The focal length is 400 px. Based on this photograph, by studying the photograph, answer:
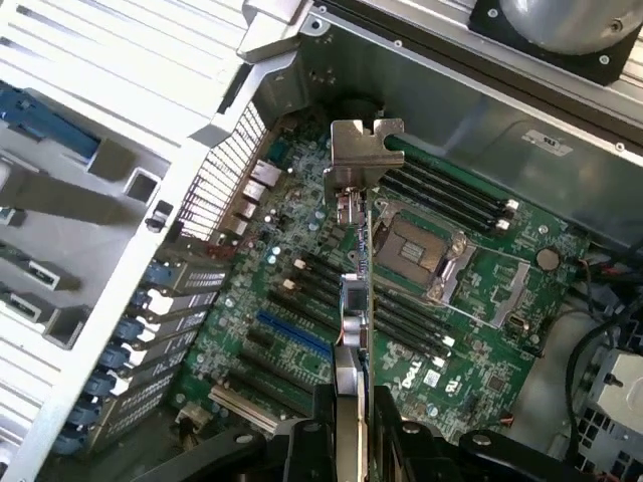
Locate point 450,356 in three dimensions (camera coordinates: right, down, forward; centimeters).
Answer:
(11.6, 10.0, 35.3)

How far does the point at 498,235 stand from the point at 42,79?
1.653ft

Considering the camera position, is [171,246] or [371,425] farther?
[171,246]

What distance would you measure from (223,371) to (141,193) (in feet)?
0.621

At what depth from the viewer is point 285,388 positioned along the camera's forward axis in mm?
364

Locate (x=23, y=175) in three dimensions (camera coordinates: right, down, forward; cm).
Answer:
(-21.3, -5.1, 28.1)

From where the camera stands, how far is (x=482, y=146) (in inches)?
12.16

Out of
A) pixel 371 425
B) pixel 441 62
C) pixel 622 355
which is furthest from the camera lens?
pixel 622 355

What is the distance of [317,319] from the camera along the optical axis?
1.179 feet

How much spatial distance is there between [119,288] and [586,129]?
27.7 centimetres

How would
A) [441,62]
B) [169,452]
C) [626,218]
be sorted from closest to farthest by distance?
[441,62] → [626,218] → [169,452]

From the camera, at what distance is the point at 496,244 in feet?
1.181

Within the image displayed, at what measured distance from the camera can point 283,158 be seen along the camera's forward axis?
380 mm

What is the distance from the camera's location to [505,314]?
1.014ft

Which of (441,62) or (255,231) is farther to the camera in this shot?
(255,231)

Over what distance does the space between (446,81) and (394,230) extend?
0.519 ft

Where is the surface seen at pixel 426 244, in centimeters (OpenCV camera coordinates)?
(9.7, -0.1, 36.4)

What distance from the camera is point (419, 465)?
0.080 m

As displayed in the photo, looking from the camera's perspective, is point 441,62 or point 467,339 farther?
point 467,339

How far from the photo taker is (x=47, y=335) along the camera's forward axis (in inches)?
14.07

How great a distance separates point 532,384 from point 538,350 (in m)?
0.039

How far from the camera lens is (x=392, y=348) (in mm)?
358

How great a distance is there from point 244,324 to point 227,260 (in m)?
0.063
